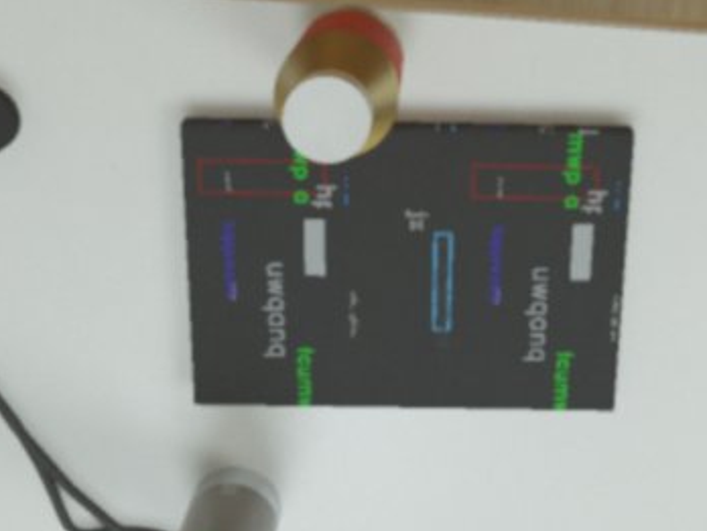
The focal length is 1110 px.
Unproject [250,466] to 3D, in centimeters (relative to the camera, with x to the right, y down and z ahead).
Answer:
(-5.0, 9.9, 56.6)

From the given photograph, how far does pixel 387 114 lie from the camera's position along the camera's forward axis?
0.41 metres

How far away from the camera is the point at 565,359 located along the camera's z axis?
0.52 metres

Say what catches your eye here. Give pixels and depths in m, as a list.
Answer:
- bottle (340,84): 0.375 m
- book (407,267): 0.510 m

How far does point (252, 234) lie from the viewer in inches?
20.05

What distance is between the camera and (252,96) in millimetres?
499

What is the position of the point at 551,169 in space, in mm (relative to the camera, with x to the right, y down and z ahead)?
(88, -42, 488)

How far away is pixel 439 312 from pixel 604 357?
0.08 m

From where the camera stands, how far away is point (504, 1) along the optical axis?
54.05 inches

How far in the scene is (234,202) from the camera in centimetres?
50.4

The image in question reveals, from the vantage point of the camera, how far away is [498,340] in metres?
0.52

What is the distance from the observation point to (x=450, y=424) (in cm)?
55.1
